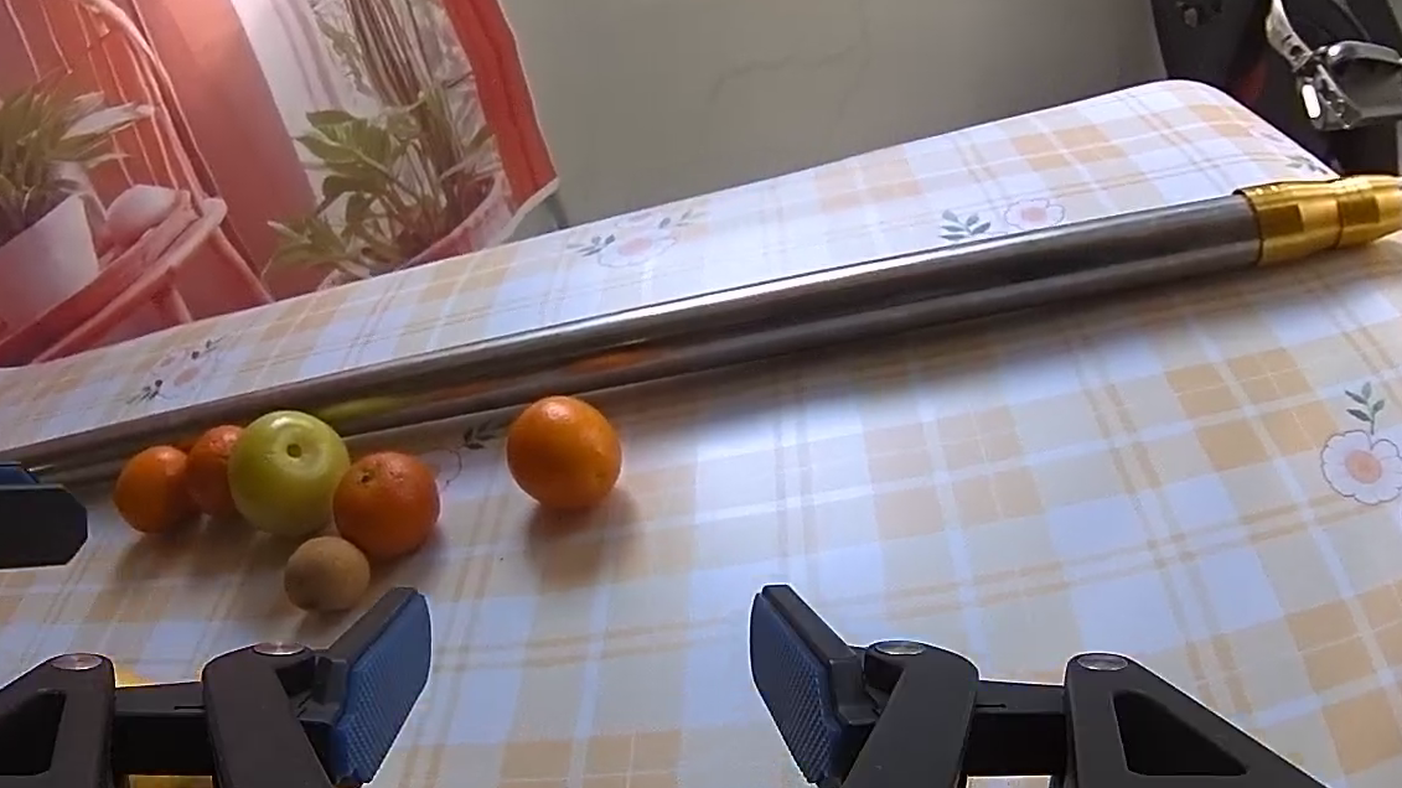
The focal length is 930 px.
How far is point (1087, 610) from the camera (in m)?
0.211
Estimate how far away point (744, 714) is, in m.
0.225
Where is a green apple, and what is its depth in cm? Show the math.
Location: (285, 468)
Opposite edges: (268, 534), (301, 411)
Size in the image = √((301 - 268)² + (534 - 411)²) = 127 px
Real size ≈ 4.8 cm
Distance from the camera = focal length × real size / size in the image = 930 × 4.8 / 127 = 35.1 cm
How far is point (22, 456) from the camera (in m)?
0.434
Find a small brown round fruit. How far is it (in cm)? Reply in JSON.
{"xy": [325, 571], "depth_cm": 29.6}
